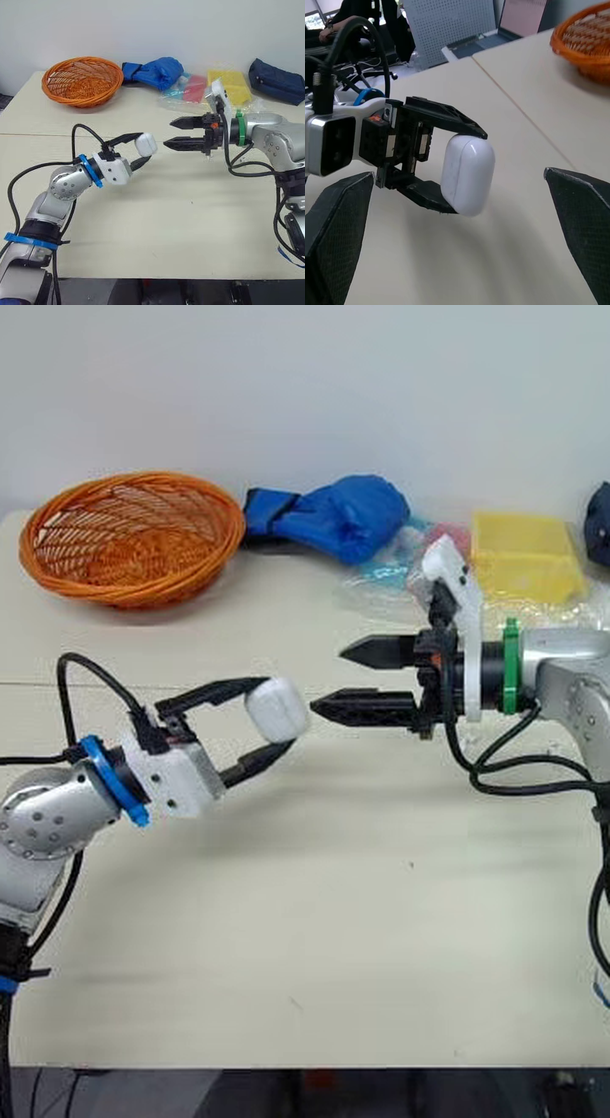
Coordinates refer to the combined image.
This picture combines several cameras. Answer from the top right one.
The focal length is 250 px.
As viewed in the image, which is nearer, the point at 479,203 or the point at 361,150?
the point at 479,203

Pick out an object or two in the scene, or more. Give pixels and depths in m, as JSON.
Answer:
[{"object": "case", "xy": [468, 173], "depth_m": 0.145}]

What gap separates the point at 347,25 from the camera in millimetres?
186

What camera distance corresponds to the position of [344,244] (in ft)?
0.222

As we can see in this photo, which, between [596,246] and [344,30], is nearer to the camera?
[596,246]

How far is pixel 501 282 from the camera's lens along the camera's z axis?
24.7cm

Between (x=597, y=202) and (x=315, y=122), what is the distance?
170 millimetres

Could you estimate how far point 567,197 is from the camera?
0.090 m

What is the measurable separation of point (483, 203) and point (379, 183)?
10.8 centimetres

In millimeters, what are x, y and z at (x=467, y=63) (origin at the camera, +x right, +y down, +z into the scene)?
(28, -240, 669)

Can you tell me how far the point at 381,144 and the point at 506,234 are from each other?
17.6 cm

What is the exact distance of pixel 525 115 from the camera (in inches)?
17.57

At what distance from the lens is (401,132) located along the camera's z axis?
212 mm

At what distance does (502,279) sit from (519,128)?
0.249 metres

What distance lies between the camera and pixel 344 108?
194mm

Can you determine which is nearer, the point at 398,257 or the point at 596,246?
the point at 596,246

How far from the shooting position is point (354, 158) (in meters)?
0.209

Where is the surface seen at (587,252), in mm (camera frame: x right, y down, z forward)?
(40, 30, 77)
